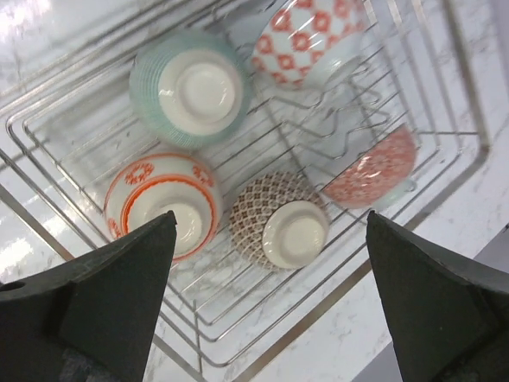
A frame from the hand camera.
Q: Figure out whether the rack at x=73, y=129 lies left or right of the hand. Reply in plain English.
A: Left, judging by the image.
Q: Along the direction of approach, how far does the rack lie ahead of the tips? Roughly is fine. Reply in plain English.
A: Around 16cm to go.
